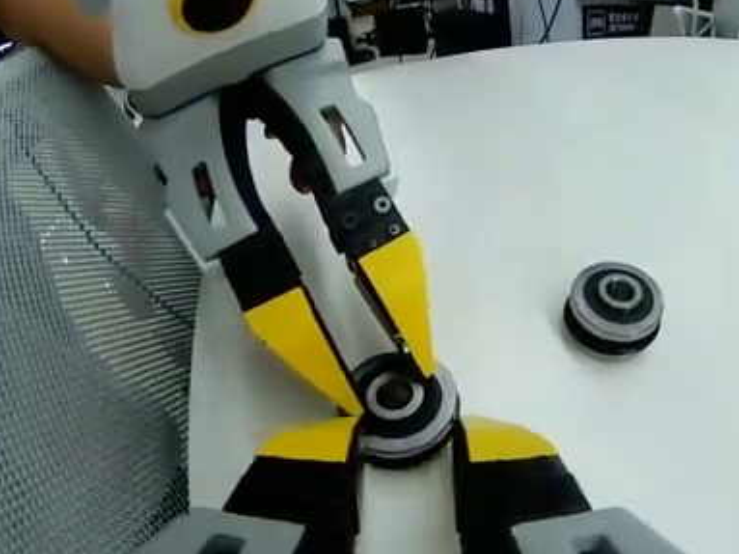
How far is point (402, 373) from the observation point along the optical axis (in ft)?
0.459

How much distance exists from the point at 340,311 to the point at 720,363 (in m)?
0.178

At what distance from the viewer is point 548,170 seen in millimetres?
254

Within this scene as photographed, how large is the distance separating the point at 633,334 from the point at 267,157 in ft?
1.060

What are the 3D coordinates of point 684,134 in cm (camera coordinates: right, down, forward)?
(27.4, -11.6, 26.1)

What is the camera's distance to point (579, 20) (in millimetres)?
1468

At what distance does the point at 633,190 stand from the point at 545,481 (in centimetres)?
22.1

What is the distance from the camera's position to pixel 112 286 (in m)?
0.192

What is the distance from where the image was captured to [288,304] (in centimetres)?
12.7

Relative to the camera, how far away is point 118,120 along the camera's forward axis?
0.794 feet

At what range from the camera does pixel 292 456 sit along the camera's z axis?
0.093 meters

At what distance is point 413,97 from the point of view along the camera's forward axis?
407 mm

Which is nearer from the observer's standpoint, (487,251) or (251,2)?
(251,2)

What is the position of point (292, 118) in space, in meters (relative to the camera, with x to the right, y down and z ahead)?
(-0.028, -0.056, 0.136)

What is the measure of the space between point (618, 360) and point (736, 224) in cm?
14.2

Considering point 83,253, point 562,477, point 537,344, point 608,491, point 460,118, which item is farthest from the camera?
point 460,118

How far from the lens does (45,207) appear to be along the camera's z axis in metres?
0.162

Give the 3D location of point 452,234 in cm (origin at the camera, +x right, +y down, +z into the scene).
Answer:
(4.6, -2.3, 22.3)

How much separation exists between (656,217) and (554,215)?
6.6cm

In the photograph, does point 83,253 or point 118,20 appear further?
point 83,253

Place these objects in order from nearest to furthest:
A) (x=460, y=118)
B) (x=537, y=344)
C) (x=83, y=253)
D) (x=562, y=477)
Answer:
1. (x=562, y=477)
2. (x=537, y=344)
3. (x=83, y=253)
4. (x=460, y=118)

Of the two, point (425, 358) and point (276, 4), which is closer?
point (276, 4)

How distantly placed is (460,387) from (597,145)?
0.230 m
